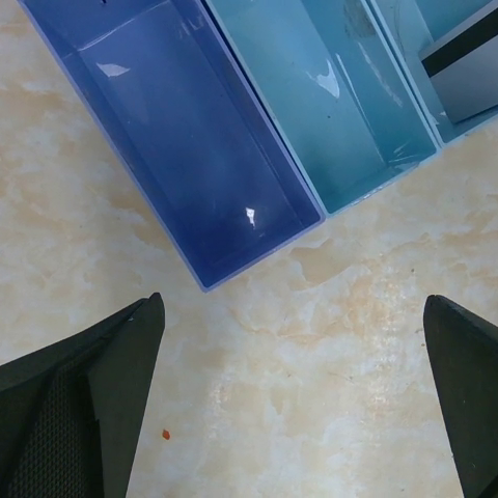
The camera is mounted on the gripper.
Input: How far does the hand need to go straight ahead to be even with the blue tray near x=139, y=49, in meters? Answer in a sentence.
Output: Projected onto the approach axis, the distance from the fingertips to the blue tray near x=139, y=49 comes to 0.194 m.
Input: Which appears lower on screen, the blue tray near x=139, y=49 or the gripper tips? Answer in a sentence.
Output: In the image, the gripper tips appear lower than the blue tray near x=139, y=49.
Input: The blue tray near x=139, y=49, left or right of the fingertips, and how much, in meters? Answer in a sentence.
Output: Centering the tool tip on the blue tray near x=139, y=49 calls for a sideways translation of 0.096 m left.
